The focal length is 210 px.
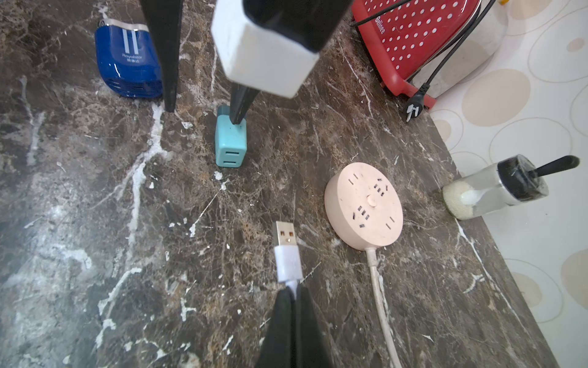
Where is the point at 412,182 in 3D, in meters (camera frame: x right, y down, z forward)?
(0.203, -0.001, 0.351)

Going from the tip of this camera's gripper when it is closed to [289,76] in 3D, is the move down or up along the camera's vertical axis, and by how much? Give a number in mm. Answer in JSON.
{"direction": "up", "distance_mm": 87}

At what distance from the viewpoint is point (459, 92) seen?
47.2cm

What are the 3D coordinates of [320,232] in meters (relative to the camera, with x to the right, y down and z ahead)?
(0.032, 0.053, 0.237)

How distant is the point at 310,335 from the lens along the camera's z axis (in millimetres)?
66

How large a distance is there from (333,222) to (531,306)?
0.445m

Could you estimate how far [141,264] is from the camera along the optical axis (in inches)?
6.29

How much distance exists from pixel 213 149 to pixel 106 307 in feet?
0.479

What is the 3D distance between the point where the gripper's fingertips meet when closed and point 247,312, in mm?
104

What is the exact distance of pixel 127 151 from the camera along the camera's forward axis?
0.615 ft

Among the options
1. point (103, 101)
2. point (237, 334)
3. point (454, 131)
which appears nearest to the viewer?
point (237, 334)

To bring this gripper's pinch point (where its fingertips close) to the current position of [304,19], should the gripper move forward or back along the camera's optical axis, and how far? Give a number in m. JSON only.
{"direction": "back", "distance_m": 0.035}

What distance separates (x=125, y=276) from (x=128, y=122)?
132 mm

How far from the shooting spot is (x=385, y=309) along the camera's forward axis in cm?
23.4

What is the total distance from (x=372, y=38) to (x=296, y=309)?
512mm

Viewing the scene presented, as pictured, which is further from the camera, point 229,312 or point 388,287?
point 388,287

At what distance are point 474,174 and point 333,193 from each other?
0.894ft

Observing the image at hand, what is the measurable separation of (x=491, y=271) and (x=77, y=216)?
1.789 ft

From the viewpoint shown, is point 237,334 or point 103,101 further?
point 103,101

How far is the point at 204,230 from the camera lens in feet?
0.616

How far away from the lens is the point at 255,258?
197mm

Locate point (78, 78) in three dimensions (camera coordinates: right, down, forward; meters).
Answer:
(-0.204, -0.093, 0.195)

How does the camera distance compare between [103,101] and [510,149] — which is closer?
[103,101]

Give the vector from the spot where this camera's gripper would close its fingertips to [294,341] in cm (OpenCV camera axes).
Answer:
(0.0, -0.1, -2.5)

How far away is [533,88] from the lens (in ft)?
1.230

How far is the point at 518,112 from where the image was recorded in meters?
0.392

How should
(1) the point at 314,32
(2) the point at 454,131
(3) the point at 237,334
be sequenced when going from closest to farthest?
(1) the point at 314,32 → (3) the point at 237,334 → (2) the point at 454,131
